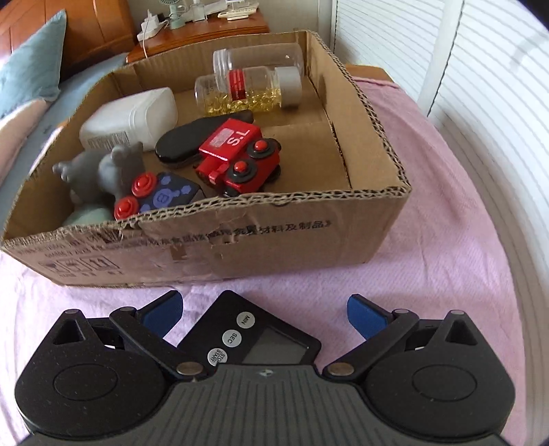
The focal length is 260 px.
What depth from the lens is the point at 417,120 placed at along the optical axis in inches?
9.06

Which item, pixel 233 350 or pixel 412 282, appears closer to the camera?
pixel 233 350

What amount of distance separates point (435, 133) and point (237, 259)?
0.841 ft

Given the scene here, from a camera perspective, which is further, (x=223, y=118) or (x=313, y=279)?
(x=223, y=118)

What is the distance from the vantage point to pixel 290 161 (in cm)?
18.4

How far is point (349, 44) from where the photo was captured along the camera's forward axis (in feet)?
2.530

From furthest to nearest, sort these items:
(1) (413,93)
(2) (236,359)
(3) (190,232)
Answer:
(1) (413,93)
(2) (236,359)
(3) (190,232)

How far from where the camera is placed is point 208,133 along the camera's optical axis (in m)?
0.185

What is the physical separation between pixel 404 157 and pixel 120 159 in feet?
0.764

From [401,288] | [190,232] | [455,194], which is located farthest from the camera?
[455,194]

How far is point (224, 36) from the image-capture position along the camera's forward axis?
596 mm

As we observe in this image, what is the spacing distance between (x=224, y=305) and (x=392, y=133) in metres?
0.220

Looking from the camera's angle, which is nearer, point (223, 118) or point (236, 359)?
point (236, 359)

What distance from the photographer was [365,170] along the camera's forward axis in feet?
0.449

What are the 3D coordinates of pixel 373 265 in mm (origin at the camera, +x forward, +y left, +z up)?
(160, -71, -20)

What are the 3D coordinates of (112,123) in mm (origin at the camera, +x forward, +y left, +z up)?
(173, 132, 95)

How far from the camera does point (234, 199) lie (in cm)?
9.2

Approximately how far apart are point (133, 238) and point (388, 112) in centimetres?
27.0

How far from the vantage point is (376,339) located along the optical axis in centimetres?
7.0

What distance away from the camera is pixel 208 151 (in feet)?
0.522

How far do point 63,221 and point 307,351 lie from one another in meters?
0.220

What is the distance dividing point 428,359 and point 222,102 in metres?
0.220

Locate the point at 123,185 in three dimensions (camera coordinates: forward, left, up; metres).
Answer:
(0.150, 0.097, 0.034)
